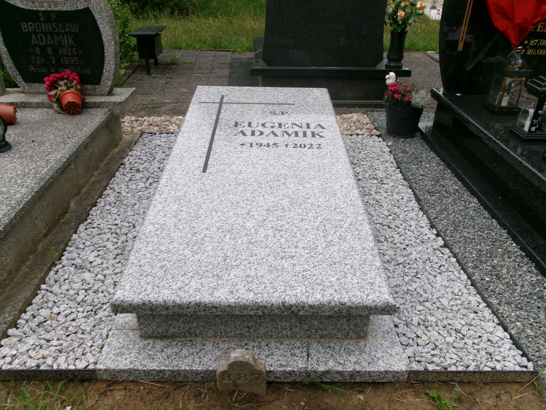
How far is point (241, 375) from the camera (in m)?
1.304
